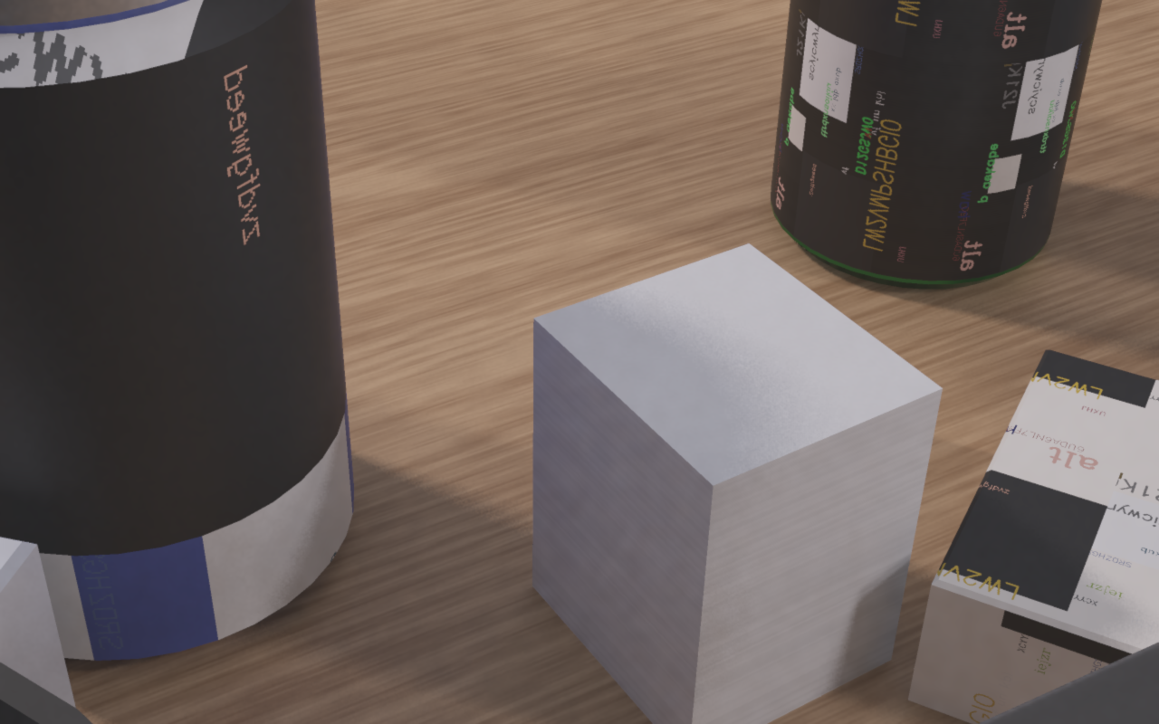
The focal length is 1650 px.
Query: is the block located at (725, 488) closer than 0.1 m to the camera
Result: No
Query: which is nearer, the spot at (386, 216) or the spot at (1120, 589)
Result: The spot at (1120, 589)
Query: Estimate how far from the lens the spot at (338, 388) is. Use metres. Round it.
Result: 0.28 m
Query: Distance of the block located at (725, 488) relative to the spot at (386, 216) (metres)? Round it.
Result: 0.18 m
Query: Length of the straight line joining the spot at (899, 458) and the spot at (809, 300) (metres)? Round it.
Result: 0.03 m
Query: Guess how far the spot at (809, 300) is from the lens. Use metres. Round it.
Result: 0.26 m
